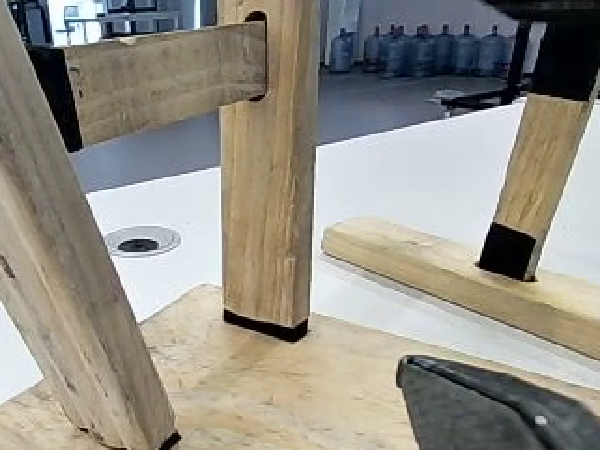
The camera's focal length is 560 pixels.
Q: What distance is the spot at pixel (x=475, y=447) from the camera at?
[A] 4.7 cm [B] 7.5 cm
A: [B] 7.5 cm
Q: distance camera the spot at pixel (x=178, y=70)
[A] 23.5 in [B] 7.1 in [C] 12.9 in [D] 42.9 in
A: [B] 7.1 in
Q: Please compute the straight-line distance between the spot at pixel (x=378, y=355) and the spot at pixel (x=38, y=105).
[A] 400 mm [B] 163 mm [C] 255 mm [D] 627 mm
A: [B] 163 mm
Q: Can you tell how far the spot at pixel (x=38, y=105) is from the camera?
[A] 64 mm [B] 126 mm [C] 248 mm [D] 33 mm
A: [B] 126 mm
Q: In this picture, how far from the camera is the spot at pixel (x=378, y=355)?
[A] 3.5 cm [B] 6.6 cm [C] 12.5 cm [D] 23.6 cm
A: [D] 23.6 cm
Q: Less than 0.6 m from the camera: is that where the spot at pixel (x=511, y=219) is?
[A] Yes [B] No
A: [A] Yes
